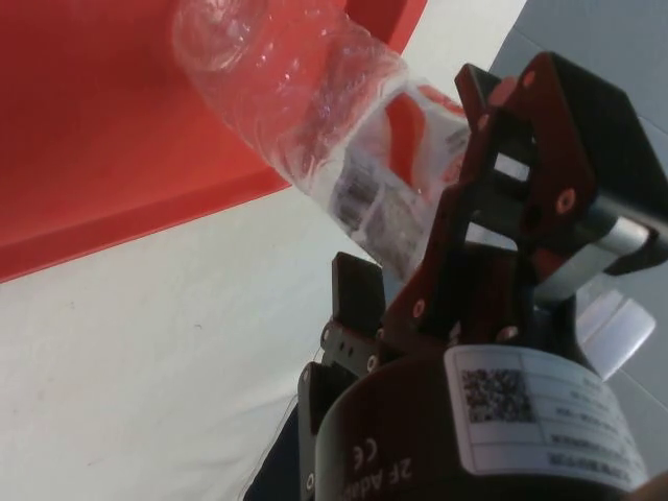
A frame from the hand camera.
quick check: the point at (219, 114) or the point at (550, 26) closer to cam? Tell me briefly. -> The point at (219, 114), it seems.
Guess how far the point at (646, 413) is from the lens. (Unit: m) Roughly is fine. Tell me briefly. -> Close to 1.14 m.
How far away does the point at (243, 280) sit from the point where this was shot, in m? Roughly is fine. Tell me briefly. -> Looks like 0.51 m.
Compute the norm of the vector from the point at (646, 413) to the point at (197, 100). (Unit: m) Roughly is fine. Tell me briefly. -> They're about 1.09 m apart.
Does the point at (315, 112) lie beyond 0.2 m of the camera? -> Yes.
